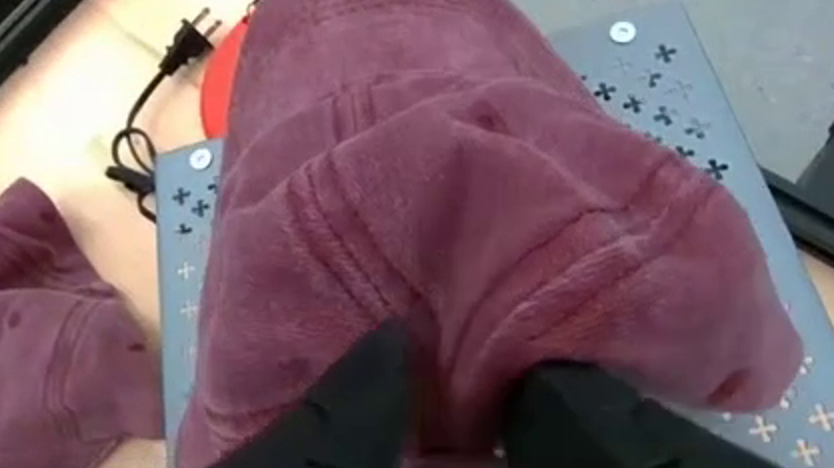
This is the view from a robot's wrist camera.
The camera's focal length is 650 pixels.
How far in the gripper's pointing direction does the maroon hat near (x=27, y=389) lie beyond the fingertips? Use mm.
Around 191 mm forward.
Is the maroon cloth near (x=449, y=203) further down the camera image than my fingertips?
No.
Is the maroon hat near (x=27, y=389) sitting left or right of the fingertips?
Easy: left.
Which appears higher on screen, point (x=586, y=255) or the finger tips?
In the image, point (x=586, y=255) appears higher than the finger tips.
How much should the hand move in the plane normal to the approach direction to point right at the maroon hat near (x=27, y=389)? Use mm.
Move the gripper 198 mm left and 139 mm down.
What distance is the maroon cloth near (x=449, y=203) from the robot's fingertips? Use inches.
The maroon cloth near (x=449, y=203) is 0.9 in away.
